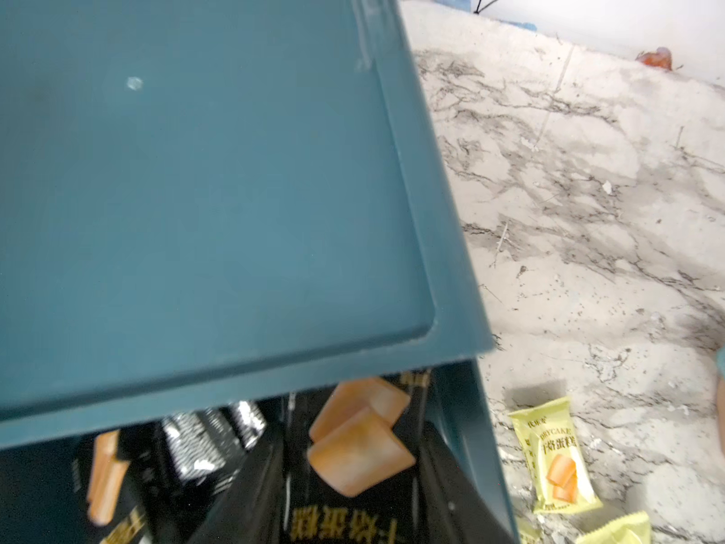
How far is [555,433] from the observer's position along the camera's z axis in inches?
10.32

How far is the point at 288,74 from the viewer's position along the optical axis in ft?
0.312

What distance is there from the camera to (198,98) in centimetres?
9.4

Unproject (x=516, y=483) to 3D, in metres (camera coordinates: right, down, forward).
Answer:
(0.130, 0.168, 0.270)

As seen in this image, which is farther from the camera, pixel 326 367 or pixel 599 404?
pixel 599 404

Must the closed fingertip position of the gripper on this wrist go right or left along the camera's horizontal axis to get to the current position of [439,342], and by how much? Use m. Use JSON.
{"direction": "right", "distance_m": 0.025}

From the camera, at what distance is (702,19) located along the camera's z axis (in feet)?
1.007

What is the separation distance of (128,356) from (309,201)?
0.213ft

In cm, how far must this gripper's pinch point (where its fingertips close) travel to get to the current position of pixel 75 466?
12.8

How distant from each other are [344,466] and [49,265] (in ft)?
0.333

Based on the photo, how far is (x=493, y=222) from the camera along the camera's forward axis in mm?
317

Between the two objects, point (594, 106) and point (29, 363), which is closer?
point (29, 363)

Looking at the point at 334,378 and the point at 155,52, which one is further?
the point at 155,52

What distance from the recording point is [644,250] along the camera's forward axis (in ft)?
1.010

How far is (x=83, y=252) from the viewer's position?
86mm

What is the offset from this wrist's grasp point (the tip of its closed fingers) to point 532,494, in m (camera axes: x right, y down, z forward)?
(0.149, 0.125, 0.173)

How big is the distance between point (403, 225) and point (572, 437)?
27.5cm

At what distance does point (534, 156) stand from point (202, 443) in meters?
0.366

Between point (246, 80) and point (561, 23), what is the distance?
1.365 ft

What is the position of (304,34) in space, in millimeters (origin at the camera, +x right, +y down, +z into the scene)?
(-19, -72, 98)

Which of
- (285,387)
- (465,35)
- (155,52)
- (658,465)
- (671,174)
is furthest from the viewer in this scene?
(465,35)

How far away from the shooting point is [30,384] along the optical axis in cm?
7.9

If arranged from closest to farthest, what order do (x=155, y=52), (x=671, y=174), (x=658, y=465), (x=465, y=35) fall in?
(x=155, y=52) < (x=658, y=465) < (x=671, y=174) < (x=465, y=35)

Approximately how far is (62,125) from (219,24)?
6.1 centimetres

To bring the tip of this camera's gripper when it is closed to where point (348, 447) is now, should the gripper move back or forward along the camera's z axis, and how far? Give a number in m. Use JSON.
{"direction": "back", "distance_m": 0.020}

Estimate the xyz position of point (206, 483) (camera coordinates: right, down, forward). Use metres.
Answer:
(-0.063, 0.080, 0.119)

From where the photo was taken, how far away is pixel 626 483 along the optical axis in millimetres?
269
